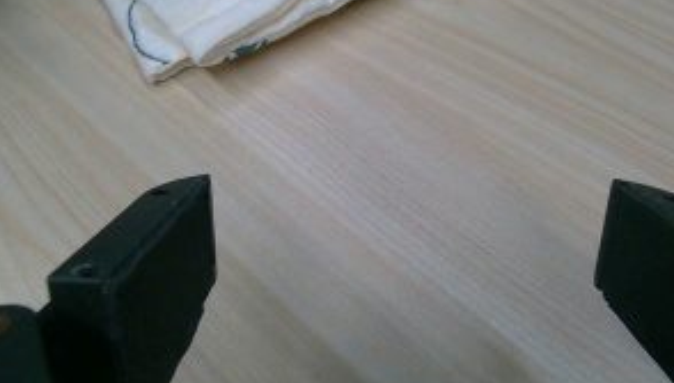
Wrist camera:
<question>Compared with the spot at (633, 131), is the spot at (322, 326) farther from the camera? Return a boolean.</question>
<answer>False</answer>
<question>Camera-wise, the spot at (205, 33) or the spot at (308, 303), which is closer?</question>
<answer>The spot at (308, 303), I think.</answer>
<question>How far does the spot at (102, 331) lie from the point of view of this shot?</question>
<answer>About 2.6 inches from the camera.</answer>
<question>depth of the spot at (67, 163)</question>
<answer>Maybe 6.4 inches.</answer>
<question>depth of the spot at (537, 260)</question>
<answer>Around 5.4 inches.</answer>
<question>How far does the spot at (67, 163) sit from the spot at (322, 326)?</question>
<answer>Around 3.9 inches, point to point.</answer>
